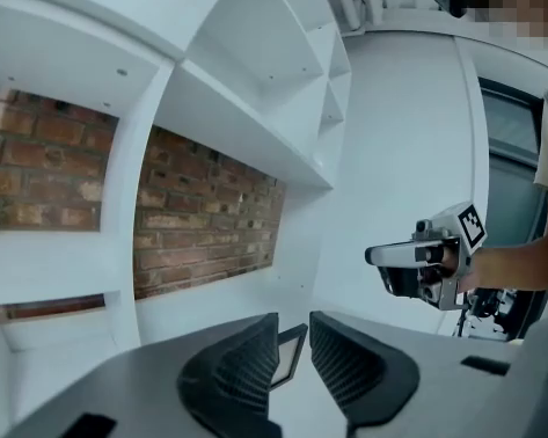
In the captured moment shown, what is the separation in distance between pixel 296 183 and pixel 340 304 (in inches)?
23.42

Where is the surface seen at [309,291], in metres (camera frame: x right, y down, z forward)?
(0.163, 0.337, 0.760)

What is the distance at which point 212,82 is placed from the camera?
0.203 meters

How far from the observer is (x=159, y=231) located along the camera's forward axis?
0.470 meters

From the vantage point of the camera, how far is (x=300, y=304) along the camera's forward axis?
26.23 inches

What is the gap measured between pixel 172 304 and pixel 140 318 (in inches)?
3.76

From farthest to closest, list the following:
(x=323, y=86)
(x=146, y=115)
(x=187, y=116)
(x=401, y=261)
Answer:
(x=323, y=86) > (x=187, y=116) > (x=401, y=261) > (x=146, y=115)

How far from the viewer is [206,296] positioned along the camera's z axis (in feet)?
1.777

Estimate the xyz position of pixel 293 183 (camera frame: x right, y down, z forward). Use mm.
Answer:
(94, -173, 841)

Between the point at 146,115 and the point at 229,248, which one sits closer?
the point at 146,115

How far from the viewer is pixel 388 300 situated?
58.4 cm

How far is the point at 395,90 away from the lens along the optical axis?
0.657 metres

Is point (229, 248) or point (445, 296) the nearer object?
point (445, 296)

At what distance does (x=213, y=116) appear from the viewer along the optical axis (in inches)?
11.63

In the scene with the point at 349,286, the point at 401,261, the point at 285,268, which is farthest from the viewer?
the point at 285,268

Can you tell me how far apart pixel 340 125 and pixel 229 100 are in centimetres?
65.8

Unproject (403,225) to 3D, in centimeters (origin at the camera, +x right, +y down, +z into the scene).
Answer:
(51.5, 2.0, 59.1)

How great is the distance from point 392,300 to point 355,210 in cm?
41.2

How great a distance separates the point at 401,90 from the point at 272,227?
1001mm

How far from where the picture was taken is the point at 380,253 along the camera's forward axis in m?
0.196

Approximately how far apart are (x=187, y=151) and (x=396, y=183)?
2.557 feet

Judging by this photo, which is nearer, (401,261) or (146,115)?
(146,115)

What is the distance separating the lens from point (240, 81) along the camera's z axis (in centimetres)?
50.5
